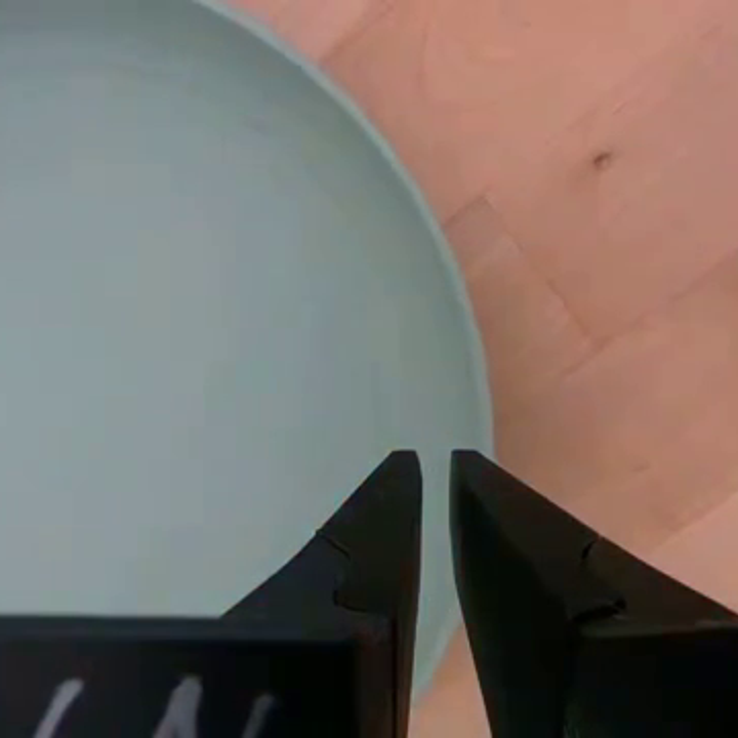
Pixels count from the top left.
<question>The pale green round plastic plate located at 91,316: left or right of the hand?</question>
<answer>Left</answer>
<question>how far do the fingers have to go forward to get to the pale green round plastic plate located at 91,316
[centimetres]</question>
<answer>6.3 centimetres</answer>
